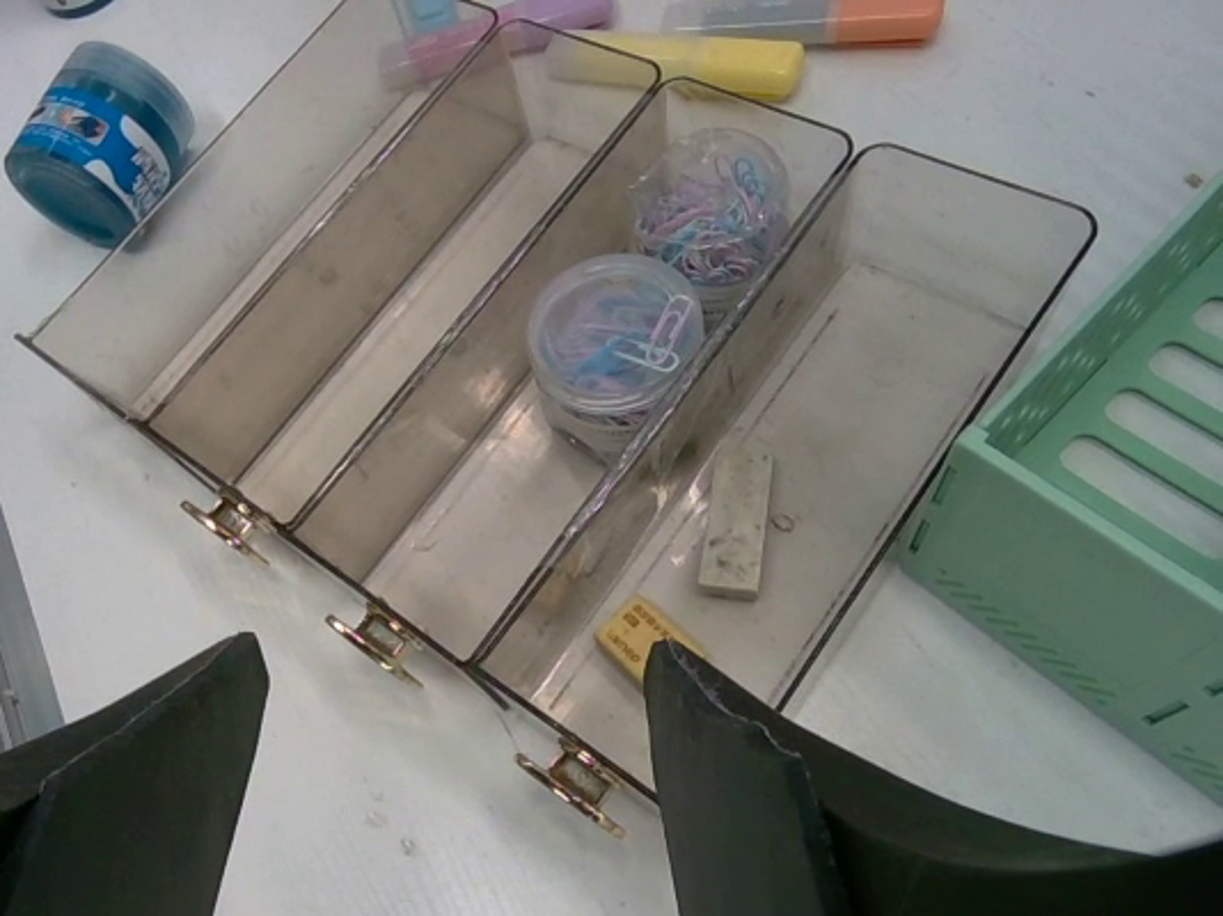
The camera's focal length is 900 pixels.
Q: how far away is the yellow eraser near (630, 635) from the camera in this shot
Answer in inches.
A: about 11.9 inches
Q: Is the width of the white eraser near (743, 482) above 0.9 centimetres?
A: yes
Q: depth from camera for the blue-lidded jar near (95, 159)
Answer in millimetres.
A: about 407 millimetres
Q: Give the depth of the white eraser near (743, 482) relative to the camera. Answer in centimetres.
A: about 31.6 centimetres
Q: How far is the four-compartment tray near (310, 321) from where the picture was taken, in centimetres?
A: about 36.5 centimetres
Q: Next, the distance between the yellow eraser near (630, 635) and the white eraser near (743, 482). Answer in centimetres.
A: about 6.8 centimetres
